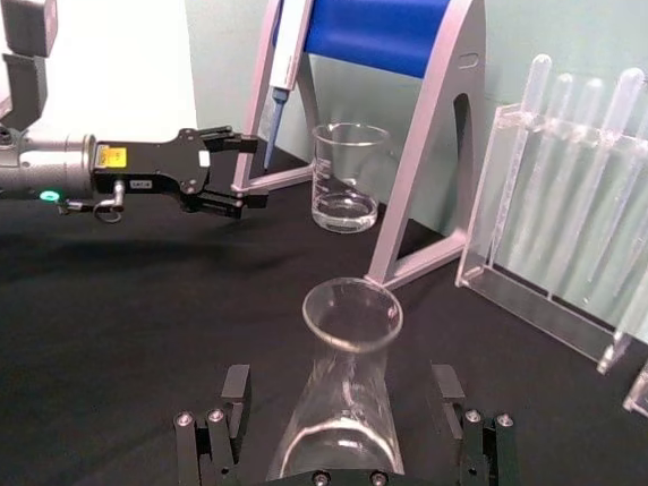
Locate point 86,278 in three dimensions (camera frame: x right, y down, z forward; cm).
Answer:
(-24.2, 3.6, 45.1)

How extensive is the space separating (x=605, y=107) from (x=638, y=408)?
0.231 meters

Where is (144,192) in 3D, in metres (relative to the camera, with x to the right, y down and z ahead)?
(-0.159, -0.045, 0.392)

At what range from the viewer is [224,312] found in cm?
41.6

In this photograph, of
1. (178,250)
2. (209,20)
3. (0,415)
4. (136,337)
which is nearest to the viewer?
(0,415)

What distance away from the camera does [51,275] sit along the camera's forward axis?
0.452 metres

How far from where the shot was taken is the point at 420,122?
397mm

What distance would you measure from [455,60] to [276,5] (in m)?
0.251

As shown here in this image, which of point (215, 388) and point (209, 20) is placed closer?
point (215, 388)

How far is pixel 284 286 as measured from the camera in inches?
17.95

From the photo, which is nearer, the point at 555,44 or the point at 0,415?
the point at 0,415

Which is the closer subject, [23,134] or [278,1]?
[23,134]

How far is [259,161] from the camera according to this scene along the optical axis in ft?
2.378

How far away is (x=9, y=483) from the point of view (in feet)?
0.887

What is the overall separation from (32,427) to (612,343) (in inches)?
17.38

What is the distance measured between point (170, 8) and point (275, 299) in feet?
2.710

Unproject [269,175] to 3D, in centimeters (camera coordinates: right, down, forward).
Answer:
(-8.8, -10.9, 71.2)

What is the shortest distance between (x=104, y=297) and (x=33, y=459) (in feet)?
0.552

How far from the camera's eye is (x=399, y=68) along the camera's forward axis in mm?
420

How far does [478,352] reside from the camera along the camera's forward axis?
1.275 ft

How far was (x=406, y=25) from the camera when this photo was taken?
41.0 cm

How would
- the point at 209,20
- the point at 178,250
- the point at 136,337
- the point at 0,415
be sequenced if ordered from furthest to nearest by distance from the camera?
the point at 209,20 > the point at 178,250 > the point at 136,337 > the point at 0,415

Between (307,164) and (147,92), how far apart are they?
508 mm
